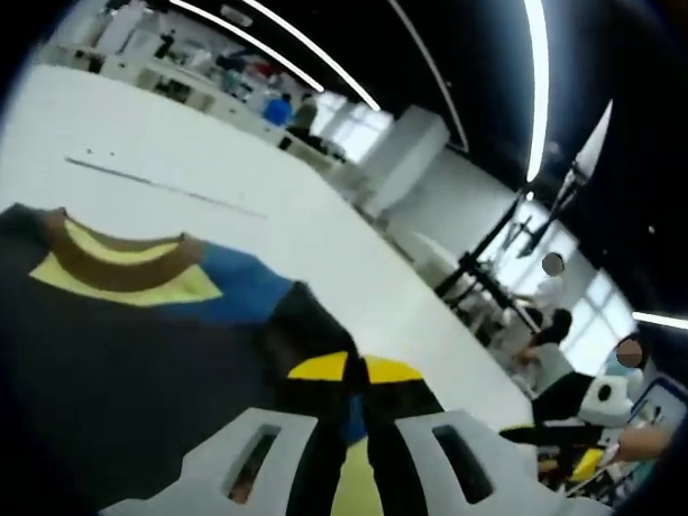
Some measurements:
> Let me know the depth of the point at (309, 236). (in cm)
I'd say 35.6 cm.
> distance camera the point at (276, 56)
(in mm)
Maybe 3905 mm.
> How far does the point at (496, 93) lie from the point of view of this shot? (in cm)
About 208.6 cm from the camera.
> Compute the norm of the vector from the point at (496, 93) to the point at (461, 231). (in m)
I'd say 2.484 m.
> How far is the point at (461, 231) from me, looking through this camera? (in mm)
I'd estimate 3901 mm.
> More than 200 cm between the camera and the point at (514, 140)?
yes
